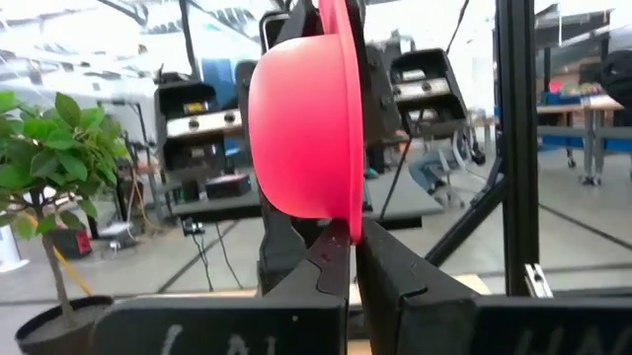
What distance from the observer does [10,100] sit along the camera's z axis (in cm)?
37.9

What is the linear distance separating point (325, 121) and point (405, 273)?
1.93 inches

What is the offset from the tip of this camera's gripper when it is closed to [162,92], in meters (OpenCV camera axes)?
(-0.103, -0.072, 0.080)

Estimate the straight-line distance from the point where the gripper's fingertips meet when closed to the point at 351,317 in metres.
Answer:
0.459

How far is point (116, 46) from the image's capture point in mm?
4434

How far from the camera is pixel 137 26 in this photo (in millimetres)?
4437

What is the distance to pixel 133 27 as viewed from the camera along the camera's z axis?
174.45 inches

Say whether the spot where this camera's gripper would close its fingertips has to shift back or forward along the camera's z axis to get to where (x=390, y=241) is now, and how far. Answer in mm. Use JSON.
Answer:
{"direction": "back", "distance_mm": 25}

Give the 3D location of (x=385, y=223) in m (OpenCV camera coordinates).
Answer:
(0.189, 0.121, 0.903)

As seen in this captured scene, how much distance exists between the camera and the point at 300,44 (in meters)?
0.101

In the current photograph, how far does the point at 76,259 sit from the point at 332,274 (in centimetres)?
464.8

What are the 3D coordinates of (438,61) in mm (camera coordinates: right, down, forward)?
(78, -77, 206)

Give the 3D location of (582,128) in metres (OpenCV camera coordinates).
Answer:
(3.295, -0.648, 3.946)

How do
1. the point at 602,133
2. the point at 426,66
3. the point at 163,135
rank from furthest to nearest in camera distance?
the point at 602,133 → the point at 426,66 → the point at 163,135

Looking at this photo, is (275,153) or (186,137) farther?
(186,137)

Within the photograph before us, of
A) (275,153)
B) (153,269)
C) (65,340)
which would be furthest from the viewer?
(153,269)

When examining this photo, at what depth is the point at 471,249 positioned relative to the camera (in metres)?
2.726

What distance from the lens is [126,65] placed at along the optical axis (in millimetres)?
4506

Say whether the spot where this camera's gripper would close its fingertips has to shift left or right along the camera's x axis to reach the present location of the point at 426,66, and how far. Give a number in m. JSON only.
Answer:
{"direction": "right", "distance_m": 0.062}

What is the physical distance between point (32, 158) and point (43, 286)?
376.1 centimetres

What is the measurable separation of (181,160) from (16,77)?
5.849 meters

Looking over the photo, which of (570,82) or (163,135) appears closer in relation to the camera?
(163,135)

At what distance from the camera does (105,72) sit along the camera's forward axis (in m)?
4.470

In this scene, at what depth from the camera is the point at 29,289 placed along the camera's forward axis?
3046 mm

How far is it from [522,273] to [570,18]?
218.96 inches

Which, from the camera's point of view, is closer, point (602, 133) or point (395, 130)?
point (395, 130)

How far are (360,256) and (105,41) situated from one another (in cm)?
558.7
